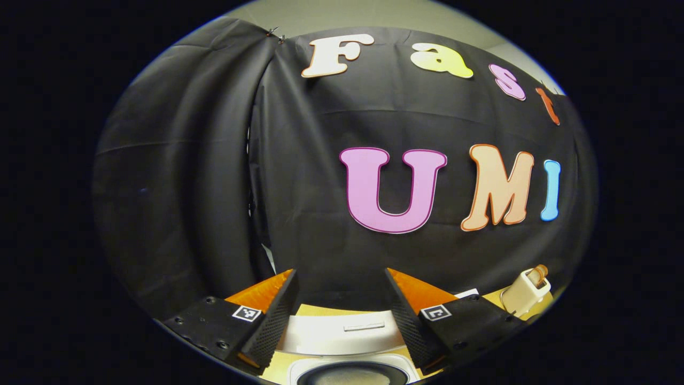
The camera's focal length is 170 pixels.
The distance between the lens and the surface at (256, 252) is 48.1 cm.
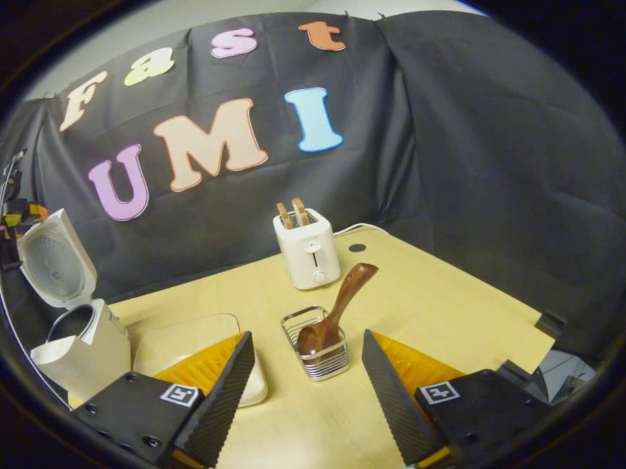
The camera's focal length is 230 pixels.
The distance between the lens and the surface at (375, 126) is 80.3 cm.
